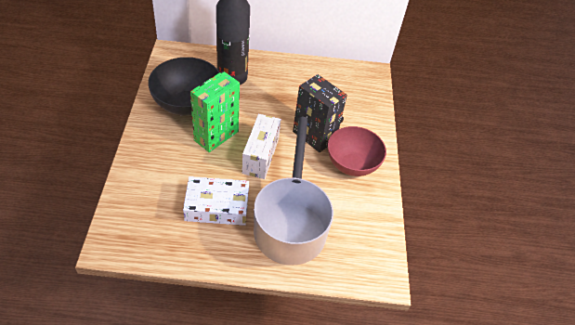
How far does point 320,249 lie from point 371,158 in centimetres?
30.7

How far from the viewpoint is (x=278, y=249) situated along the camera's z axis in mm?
1128

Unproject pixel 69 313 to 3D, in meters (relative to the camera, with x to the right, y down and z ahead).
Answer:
(-0.720, 0.499, 1.745)

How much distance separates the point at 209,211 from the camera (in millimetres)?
1186

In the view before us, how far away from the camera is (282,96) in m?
1.505

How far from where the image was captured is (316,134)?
134.9cm

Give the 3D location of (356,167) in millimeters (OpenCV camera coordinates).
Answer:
(172, 13, 1358)

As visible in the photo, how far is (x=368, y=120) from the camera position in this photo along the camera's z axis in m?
1.473

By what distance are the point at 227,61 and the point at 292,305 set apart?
2.864ft

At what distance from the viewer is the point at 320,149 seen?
1.372 meters

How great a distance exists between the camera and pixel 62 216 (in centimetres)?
197.2

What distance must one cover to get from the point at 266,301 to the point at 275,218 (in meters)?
0.691

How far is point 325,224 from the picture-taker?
122.0 cm

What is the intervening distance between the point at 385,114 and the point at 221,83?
1.591ft

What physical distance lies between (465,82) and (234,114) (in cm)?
166.9

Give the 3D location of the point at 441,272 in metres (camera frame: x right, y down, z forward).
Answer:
(0.555, 0.397, 1.972)

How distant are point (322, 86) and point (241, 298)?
87.6cm

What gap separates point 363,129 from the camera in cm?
136.8
